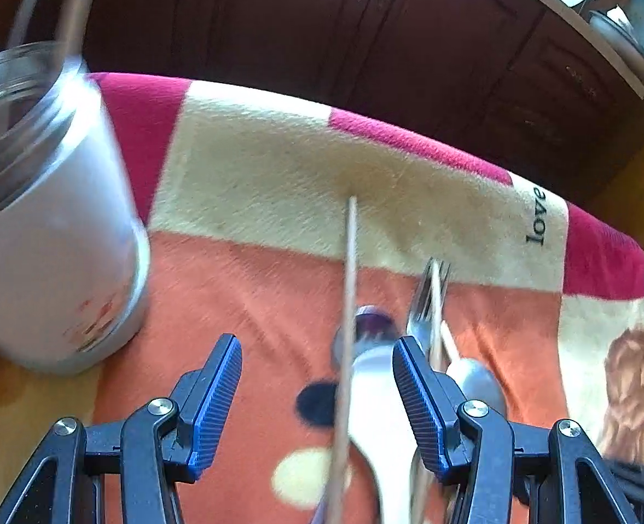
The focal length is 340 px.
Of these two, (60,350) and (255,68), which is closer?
(60,350)

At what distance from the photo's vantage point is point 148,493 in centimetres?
4.7

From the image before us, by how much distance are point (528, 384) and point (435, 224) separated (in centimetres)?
14.5

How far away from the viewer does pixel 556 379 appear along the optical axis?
0.225 metres

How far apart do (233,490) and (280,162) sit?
187 millimetres

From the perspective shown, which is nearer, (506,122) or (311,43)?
(311,43)

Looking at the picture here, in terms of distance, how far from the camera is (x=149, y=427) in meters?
0.065

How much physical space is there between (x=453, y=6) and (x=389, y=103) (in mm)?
345

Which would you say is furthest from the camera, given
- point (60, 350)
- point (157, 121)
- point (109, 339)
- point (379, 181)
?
point (379, 181)

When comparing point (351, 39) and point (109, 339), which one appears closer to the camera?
point (109, 339)

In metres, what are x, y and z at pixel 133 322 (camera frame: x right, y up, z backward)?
(-0.094, -0.030, -0.149)

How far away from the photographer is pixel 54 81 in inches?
2.56

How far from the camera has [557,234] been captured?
0.259m

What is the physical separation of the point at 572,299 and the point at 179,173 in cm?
35.0

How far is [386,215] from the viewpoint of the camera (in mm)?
223

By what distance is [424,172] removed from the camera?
0.225 metres

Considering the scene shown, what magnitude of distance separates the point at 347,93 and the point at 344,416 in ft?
2.913

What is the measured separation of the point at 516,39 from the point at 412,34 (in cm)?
28.5

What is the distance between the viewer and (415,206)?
8.92 inches

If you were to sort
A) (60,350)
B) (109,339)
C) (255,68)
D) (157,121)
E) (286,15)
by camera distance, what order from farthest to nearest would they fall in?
1. (255,68)
2. (286,15)
3. (157,121)
4. (109,339)
5. (60,350)

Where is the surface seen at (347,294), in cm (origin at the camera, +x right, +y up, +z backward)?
(1.5, -1.9, -19.7)

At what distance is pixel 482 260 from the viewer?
23.8 cm

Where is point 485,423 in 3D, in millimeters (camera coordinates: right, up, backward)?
(42, -41, -72)
